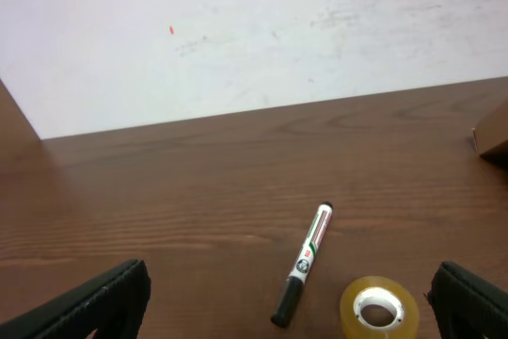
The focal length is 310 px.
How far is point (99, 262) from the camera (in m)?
0.326
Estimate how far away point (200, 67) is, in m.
0.564
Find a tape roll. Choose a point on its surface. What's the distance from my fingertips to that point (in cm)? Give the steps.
Where the fingertips would meet: at (283, 278), depth ≈ 9.5 cm
Tape roll: at (373, 293), depth ≈ 23.2 cm
Forward = object depth - fingertip depth = 23.2 - 9.5 = 13.7 cm
Right of the fingertips ≈ 6.7 cm
Down from the fingertips ≈ 6.0 cm
Straight-line distance = √(forward² + right² + down²) = √(13.7² + 6.7² + 6.0²) = 16.4 cm
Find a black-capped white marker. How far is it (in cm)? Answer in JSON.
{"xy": [296, 279], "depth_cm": 25.8}
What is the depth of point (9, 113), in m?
0.602
